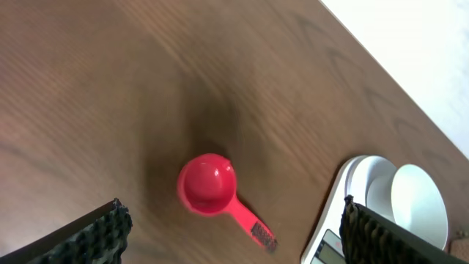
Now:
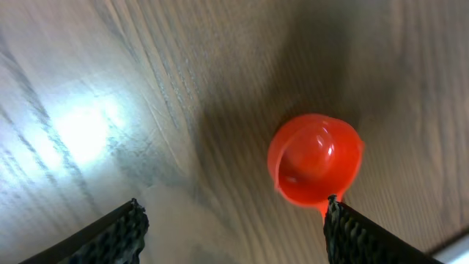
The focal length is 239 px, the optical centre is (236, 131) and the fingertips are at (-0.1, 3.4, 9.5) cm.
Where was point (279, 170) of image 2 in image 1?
[188, 196]
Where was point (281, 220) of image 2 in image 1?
[213, 236]
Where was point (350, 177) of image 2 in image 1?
[234, 189]
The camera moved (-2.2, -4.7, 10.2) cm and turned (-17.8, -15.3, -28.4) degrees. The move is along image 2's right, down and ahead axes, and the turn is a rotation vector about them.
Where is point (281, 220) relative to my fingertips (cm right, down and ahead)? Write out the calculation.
In image 1: (213, 236)
Lens distortion: small
With the camera's turn undone = (213, 236) rotated by (17.8, 15.3, 28.4) degrees = (248, 151)
Shift in y = 151 - 220 = -69 px
Pixels from centre = 151 - 131 = 20 px
Depth = (focal length * move down - pixels from centre * move ahead) / shift = (239 * (-4.7) - 20 * 10.2) / (-69) = (-1123.3 - 204) / (-69) = -1327.3 / (-69) = 19.2 cm
Right of the camera = (x - centre x) * depth / focal length = (281 - 236) * 19.2 / 239 = 3.6 cm
Down from the camera = (y - centre y) * depth / focal length = (220 - 131) * 19.2 / 239 = 7.1 cm
From the fingertips = (right, down, depth) - fingertips = (3.6, 7.1, 19.2) - (-0.1, 3.4, 9.5) = (3.7, 3.7, 9.7) cm
Would closing now pinch that exact spot? no
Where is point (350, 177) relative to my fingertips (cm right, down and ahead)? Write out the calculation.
In image 1: (234, 189)
Lens distortion: small
With the camera's turn undone = (234, 189) rotated by (17.8, 15.3, 28.4) degrees = (287, 124)
Shift in x = 287 - 350 = -63 px
Pixels from centre = 287 - 236 = 51 px
Depth = (focal length * move right - pixels from centre * move ahead) / shift = (239 * (-2.2) - 51 * 10.2) / (-63) = (-525.8 - 520.2) / (-63) = -1046 / (-63) = 16.6 cm
Right of the camera = (x - centre x) * depth / focal length = (350 - 236) * 16.6 / 239 = 7.9 cm
Down from the camera = (y - centre y) * depth / focal length = (177 - 131) * 16.6 / 239 = 3.2 cm
From the fingertips = (right, down, depth) - fingertips = (7.9, 3.2, 16.6) - (-0.1, 3.4, 9.5) = (8.0, -0.2, 7.1) cm
Would closing now pinch that exact spot? no
